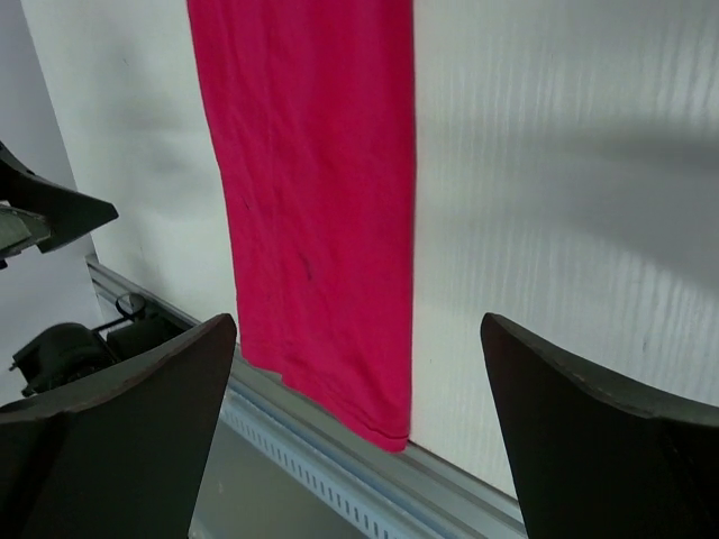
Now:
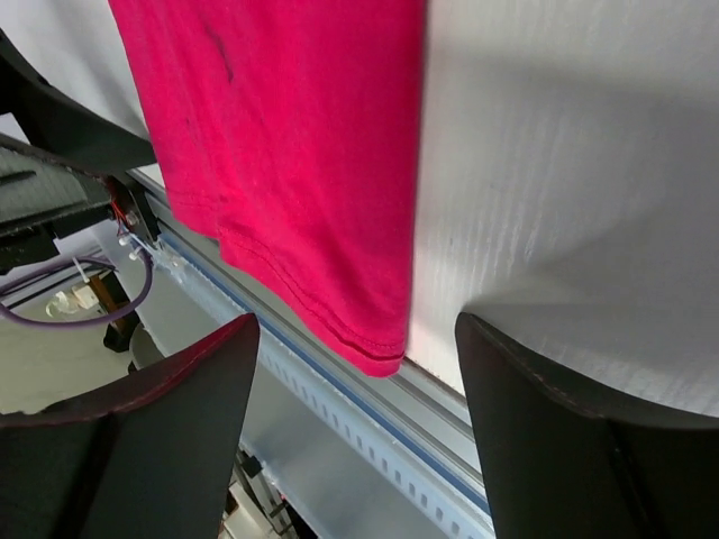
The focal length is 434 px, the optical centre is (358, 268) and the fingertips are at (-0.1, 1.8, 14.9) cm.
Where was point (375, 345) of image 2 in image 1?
[390, 429]
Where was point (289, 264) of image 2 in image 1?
[333, 382]
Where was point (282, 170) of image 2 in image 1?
[336, 326]
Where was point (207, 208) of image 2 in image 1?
[272, 350]
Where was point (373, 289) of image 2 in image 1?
[388, 392]
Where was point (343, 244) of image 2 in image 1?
[370, 365]
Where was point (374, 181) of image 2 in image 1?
[390, 329]
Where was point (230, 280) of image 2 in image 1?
[282, 410]
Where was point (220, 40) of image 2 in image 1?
[306, 260]
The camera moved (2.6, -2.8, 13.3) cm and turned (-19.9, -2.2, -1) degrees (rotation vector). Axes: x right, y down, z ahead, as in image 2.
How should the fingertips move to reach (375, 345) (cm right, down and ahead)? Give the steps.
In image 1: (390, 429)
Lens distortion: small
Without the rotation = (390, 429) rotated by (19.9, 2.2, 1) degrees = (403, 272)
Disparity in y = 272 - 345 = -73 px
Pixels from centre = 272 - 268 = 4 px
Depth = (focal length × move down - pixels from centre × move ahead) / disparity = (434 × (-2.8) - 4 × 13.3) / (-73) = (-1215.2 - 53.2) / (-73) = -1268.4 / (-73) = 17.4 cm
Right of the camera = (x - centre x) × depth / focal length = (375 - 358) × 17.4 / 434 = 0.7 cm
Down from the camera = (y - centre y) × depth / focal length = (345 - 268) × 17.4 / 434 = 3.1 cm
Offset = (right, down, depth) - fingertips = (0.7, 3.1, 17.4) - (-0.1, 1.8, 14.9) = (0.8, 1.3, 2.5) cm
Would closing now pinch that exact spot? no
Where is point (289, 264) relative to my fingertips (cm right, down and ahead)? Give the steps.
In image 1: (333, 382)
Lens distortion: small
Without the rotation = (333, 382) rotated by (19.9, 2.2, 1) degrees = (350, 228)
Disparity in x = 350 - 289 = 61 px
Pixels from centre = 350 - 358 = -8 px
Depth = (focal length × move right - pixels from centre × move ahead) / disparity = (434 × 2.6 - (-8) × 13.3) / 61 = (1128.4 - (-106.4)) / 61 = 1234.8 / 61 = 20.2 cm
Right of the camera = (x - centre x) × depth / focal length = (289 - 358) × 20.2 / 434 = -3.2 cm
Down from the camera = (y - centre y) × depth / focal length = (264 - 268) × 20.2 / 434 = -0.2 cm
Offset = (right, down, depth) - fingertips = (-3.2, -0.2, 20.2) - (-0.1, 1.8, 14.9) = (-3.1, -2.0, 5.3) cm
Would closing now pinch that exact spot? no
